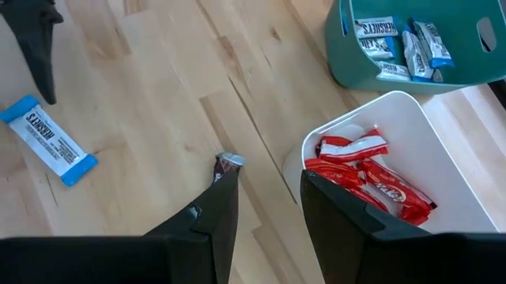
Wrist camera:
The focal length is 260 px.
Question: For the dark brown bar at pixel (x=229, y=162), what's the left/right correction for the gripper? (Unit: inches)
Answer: Left: 1.3 inches.

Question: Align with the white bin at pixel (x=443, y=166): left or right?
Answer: Right.

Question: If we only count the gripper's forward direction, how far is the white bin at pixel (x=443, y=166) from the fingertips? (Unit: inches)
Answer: 5.1 inches.

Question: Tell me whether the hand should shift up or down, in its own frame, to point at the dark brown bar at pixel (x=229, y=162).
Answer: Down.

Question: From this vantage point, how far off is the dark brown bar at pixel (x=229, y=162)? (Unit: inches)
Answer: 10.7 inches.

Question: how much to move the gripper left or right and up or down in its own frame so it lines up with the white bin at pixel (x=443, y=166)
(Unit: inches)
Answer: Right: 7.0 inches and down: 2.3 inches.

